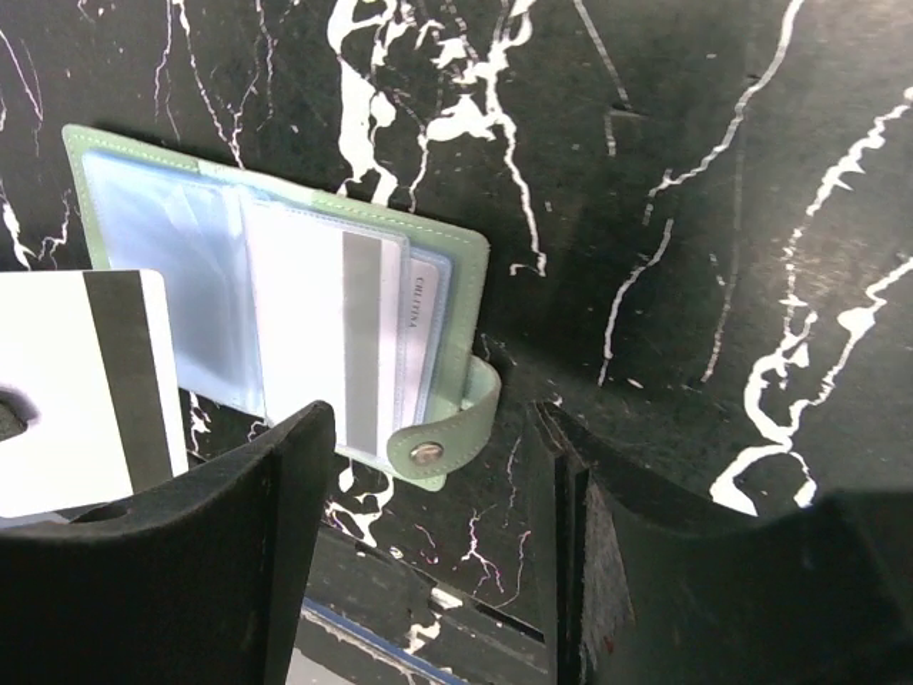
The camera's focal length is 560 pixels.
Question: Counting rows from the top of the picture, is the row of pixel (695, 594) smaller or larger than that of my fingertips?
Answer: larger

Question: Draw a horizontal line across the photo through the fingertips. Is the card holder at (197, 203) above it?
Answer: yes

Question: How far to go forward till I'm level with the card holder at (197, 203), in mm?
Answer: 76 millimetres

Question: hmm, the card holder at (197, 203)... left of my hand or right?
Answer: left

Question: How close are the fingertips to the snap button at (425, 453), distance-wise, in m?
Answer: 0.019 metres

